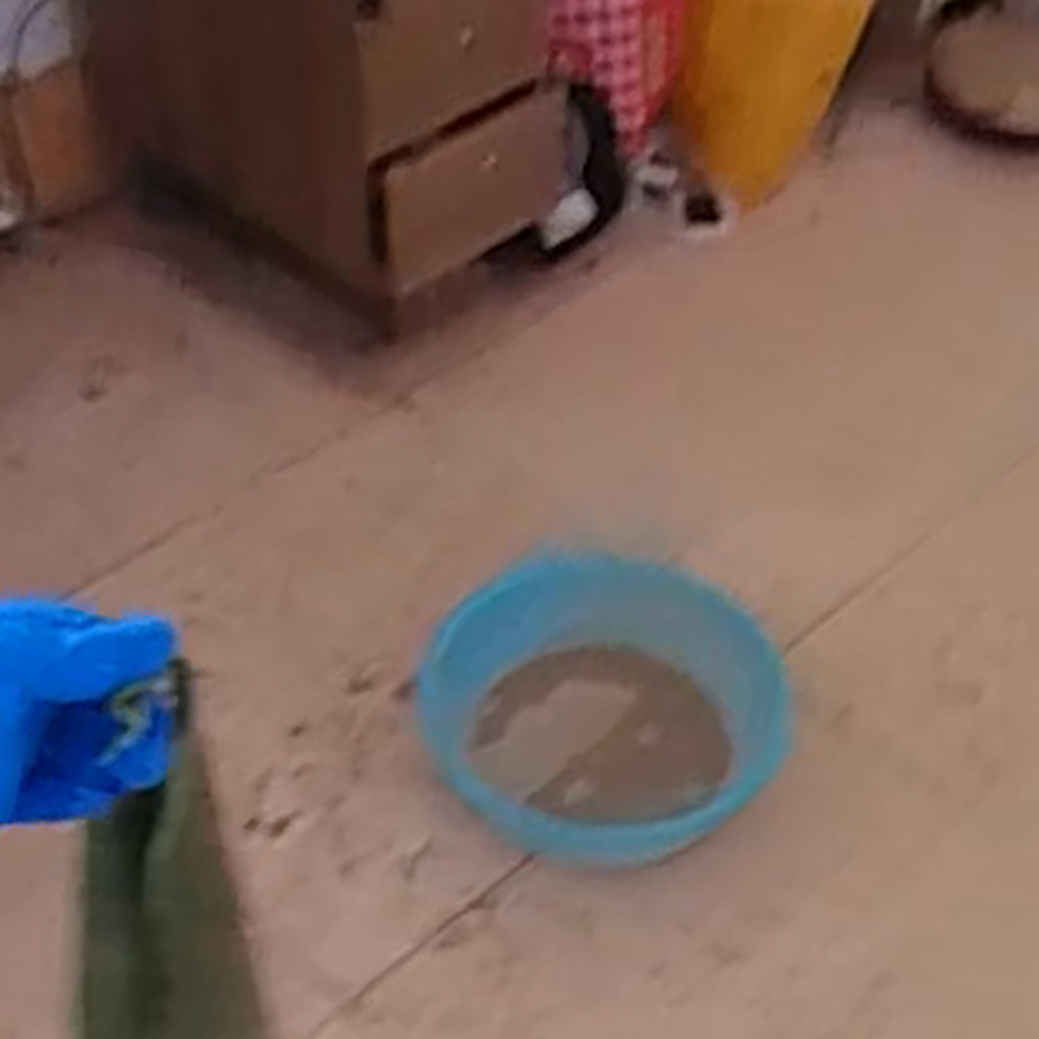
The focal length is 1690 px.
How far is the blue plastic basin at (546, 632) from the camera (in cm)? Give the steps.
Edges: (411, 701), (793, 701)
Real size ≈ 40.7 cm
Apparent size = 793 - 411 = 382 px
Depth = focal length × real size / apparent size = 1690 × 40.7 / 382 = 180.1 cm
